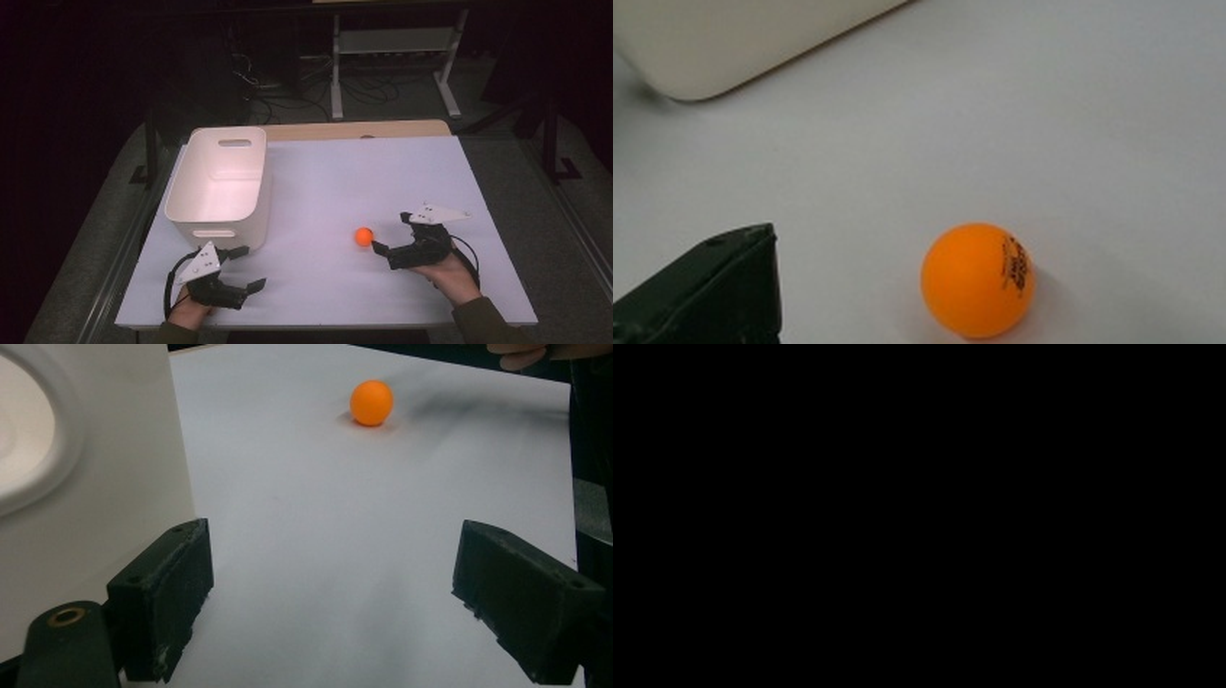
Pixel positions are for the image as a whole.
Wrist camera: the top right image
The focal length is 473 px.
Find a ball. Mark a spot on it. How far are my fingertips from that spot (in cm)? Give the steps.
Where the fingertips would meet: pixel (998, 230), depth: about 11.2 cm
Ball: pixel (979, 279), depth: about 15.1 cm
Ahead = object depth - fingertip depth = 15.1 - 11.2 = 3.9 cm
Right of the fingertips: about -0.3 cm
Down from the fingertips: about 1.8 cm
Straight-line distance = sqrt(ahead^2 + right^2 + down^2) = sqrt(3.9^2 + (-0.3)^2 + 1.8^2) = 4.3 cm
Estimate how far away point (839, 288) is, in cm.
19.5
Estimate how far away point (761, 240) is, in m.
0.071
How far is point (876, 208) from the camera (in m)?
0.224
